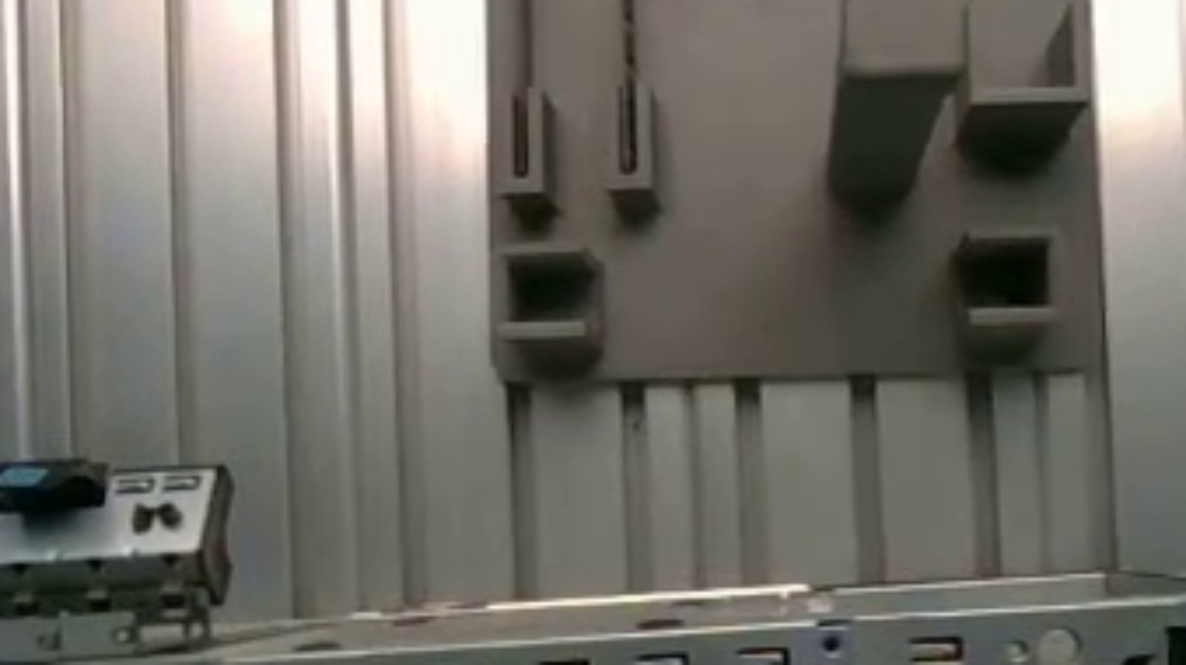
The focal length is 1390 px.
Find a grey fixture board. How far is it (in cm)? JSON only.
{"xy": [795, 145], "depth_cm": 47.4}
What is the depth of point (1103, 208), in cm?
47.4
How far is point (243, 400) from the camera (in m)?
0.490
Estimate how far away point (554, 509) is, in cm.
48.0
